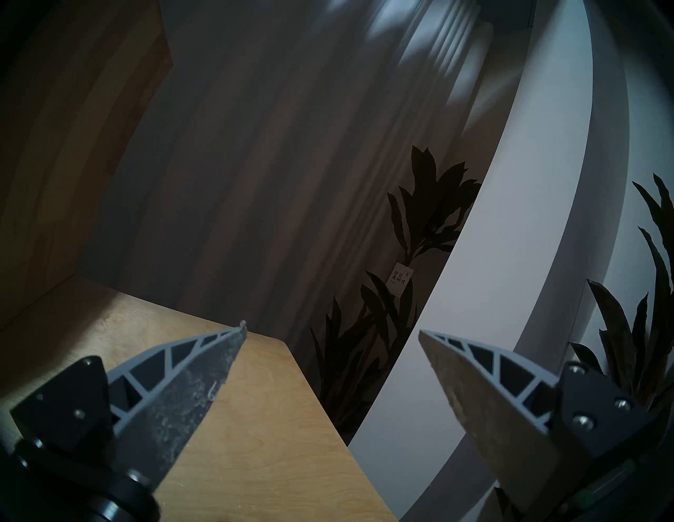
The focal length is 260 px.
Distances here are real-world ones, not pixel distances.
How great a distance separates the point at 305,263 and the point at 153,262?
0.586 metres

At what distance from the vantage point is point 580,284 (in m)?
0.519

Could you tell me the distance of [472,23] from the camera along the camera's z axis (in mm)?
1261

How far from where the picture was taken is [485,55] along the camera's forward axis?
4.590 ft

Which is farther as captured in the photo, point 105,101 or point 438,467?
point 438,467

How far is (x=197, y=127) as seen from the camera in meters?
0.835

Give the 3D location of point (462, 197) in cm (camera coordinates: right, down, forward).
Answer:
(52.2, -25.2, 99.7)

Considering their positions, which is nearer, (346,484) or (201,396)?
(201,396)

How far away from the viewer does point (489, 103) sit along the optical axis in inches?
54.95

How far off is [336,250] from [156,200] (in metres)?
0.741

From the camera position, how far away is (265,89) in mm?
903

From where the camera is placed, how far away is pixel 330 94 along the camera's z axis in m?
1.012

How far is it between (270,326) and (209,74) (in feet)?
3.336

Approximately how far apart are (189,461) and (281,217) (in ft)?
2.998

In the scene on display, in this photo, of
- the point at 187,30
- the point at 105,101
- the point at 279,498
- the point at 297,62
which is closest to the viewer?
the point at 279,498

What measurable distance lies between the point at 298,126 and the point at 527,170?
2.661 feet

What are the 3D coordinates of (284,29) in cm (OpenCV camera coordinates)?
(-19.1, -90.3, 87.0)

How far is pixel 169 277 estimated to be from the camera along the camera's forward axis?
900 millimetres

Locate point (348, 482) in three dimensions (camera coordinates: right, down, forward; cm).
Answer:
(1.8, 25.3, 25.7)

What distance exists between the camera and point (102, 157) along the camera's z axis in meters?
0.302

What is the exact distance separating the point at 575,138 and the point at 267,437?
2.429 ft

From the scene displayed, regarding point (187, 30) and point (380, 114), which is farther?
point (380, 114)

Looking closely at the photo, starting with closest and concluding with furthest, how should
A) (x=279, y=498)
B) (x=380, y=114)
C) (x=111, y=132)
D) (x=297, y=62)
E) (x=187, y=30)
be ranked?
(x=279, y=498) → (x=111, y=132) → (x=187, y=30) → (x=297, y=62) → (x=380, y=114)
